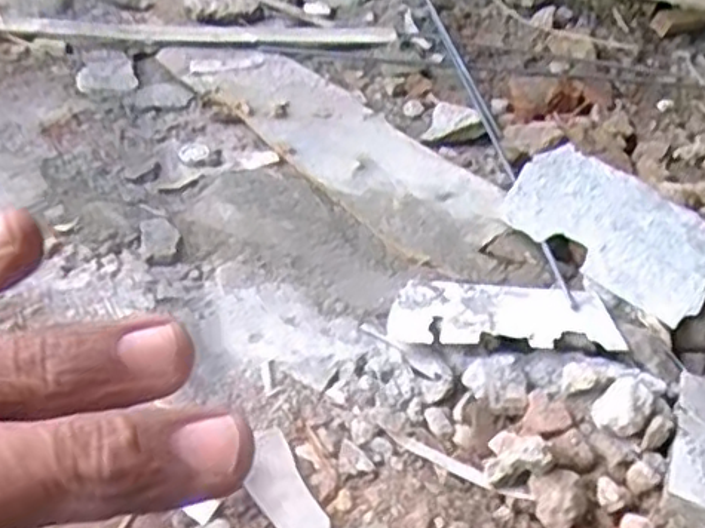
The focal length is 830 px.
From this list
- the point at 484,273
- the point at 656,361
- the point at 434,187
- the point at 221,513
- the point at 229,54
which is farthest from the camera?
the point at 229,54

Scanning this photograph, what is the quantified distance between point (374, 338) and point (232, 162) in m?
0.344

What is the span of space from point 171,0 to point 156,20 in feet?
0.189

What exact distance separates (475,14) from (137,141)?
58.0 cm

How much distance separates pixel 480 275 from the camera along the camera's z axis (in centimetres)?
87.1

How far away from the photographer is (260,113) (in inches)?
42.53

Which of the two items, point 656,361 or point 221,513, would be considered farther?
point 656,361

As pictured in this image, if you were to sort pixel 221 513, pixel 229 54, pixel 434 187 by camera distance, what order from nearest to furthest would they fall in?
pixel 221 513 < pixel 434 187 < pixel 229 54

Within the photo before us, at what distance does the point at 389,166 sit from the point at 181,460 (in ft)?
2.836

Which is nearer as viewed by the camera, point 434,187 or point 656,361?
point 656,361

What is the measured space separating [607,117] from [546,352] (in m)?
0.472

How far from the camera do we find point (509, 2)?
1.332m

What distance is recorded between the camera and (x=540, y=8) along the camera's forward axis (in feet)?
4.296

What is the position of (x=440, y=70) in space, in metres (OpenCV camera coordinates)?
(0.125, -0.277, 1.190)

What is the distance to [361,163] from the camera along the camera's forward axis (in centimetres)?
100.3

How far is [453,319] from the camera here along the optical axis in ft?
2.576

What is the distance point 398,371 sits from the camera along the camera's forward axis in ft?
2.533

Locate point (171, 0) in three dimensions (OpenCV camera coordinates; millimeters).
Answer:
(-289, -421, 1334)

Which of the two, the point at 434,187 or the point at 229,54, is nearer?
the point at 434,187

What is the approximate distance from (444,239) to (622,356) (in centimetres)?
22.8

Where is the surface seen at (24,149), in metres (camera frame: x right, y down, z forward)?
(-0.398, -0.140, 1.019)

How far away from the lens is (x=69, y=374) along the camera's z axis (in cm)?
16.8

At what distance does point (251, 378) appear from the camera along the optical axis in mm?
759
